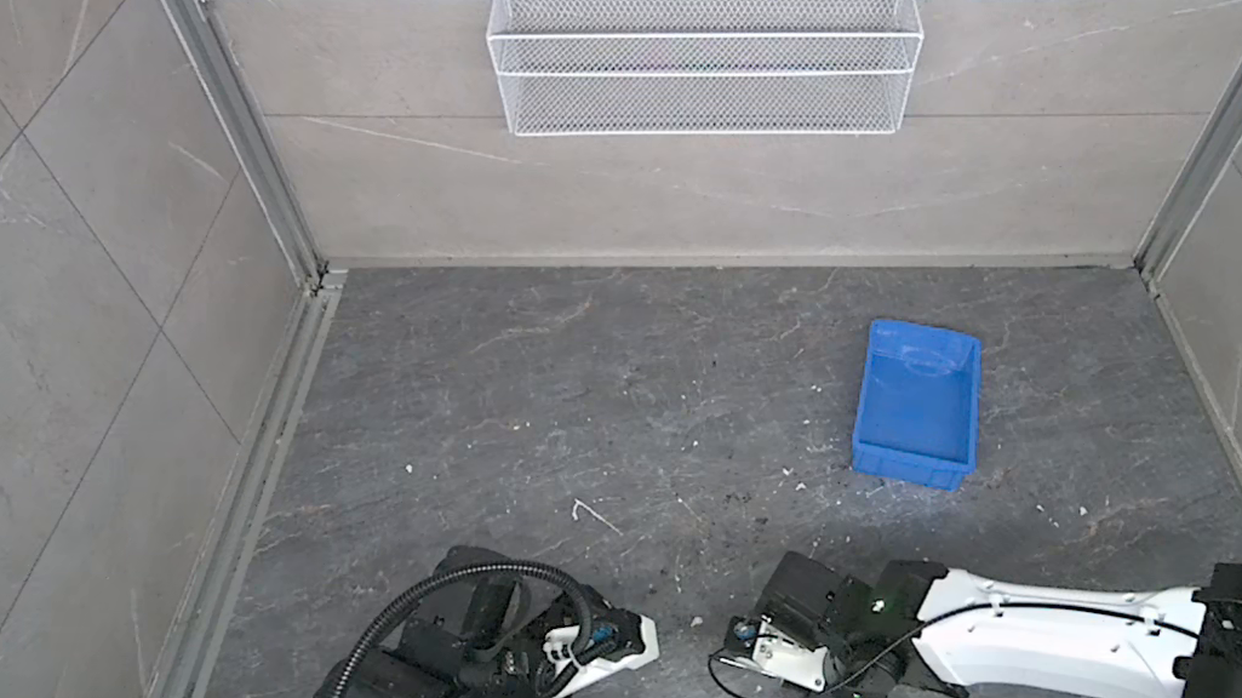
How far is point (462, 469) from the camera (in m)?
1.030
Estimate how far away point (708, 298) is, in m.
1.201
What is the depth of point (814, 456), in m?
1.038
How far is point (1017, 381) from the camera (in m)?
1.112
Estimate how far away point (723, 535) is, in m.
0.973
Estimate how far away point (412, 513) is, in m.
0.990
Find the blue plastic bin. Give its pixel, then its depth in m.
(915, 405), 1.086 m
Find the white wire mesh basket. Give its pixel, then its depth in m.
(564, 69), 0.959 m
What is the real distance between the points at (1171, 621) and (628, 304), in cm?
81.7
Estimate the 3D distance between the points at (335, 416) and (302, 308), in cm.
25.1
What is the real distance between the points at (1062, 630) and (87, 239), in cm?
87.9
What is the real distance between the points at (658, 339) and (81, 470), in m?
0.632
